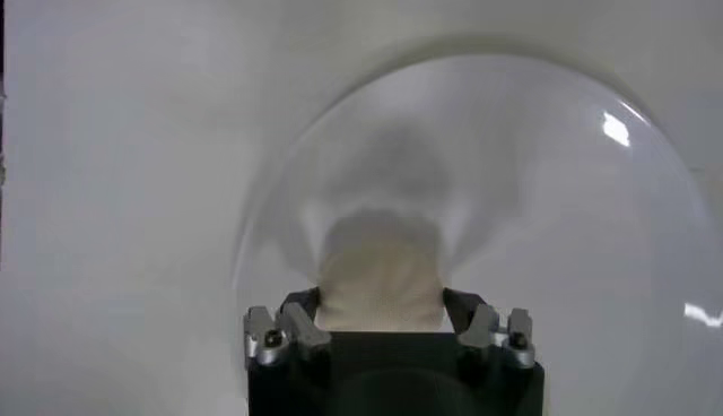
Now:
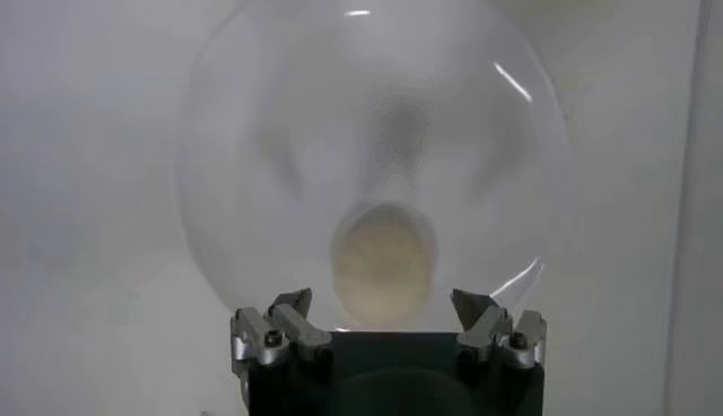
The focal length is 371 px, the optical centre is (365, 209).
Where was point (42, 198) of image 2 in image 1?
[75, 355]
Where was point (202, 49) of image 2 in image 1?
[260, 164]
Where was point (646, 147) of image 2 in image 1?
out of view
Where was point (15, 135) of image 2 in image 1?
[41, 281]
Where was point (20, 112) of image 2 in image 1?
[47, 253]
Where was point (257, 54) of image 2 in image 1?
[329, 173]
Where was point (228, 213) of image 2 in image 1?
hidden
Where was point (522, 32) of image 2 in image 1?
[653, 118]
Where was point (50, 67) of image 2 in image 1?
[79, 197]
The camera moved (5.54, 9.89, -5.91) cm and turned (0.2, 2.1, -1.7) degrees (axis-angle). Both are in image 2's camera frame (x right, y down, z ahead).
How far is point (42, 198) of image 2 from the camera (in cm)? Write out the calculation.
In image 1: (75, 355)
Lens distortion: small
Corrected for the turn = (75, 355) rotated by (-0.2, -2.1, 1.7) degrees = (48, 352)
Parallax in y = 352 − 198 = 154 px
Pixels from centre = 352 − 209 = 143 px
Depth = (focal length × move down − pixels from centre × move ahead) / parallax = (371 × 9.89 − 143 × (-5.91)) / 154 = (3669.19 − (-845.13)) / 154 = 4514.32 / 154 = 29.3 cm
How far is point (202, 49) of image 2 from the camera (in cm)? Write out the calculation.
In image 1: (260, 164)
Lens distortion: small
Corrected for the turn = (260, 164) rotated by (-0.2, -2.1, 1.7) degrees = (247, 161)
Parallax in y = 161 − 49 = 112 px
Pixels from centre = 161 − 209 = -48 px
Depth = (focal length × move down − pixels from centre × move ahead) / parallax = (371 × 9.89 − (-48) × (-5.91)) / 112 = (3669.19 − 283.68) / 112 = 3385.51 / 112 = 30.2 cm
